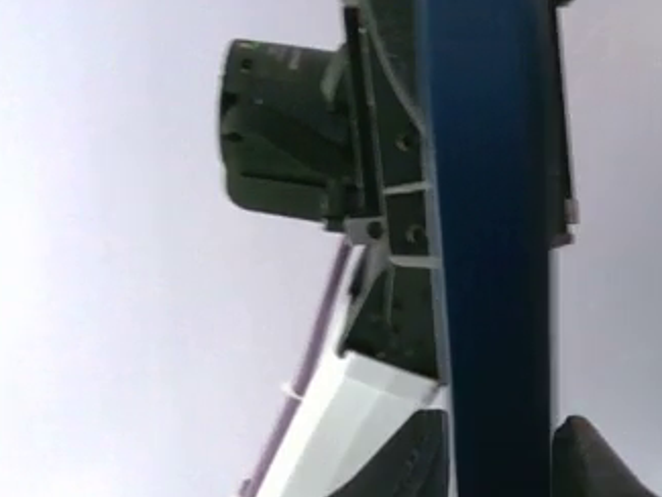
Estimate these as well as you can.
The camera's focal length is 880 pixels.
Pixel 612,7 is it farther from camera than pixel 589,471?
Yes
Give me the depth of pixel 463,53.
~8.5 cm
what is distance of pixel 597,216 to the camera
~80.2 cm
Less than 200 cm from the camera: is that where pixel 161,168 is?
Yes
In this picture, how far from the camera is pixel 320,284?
~83.7 cm
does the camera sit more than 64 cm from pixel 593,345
Yes
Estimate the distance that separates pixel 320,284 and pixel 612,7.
~36.0 cm
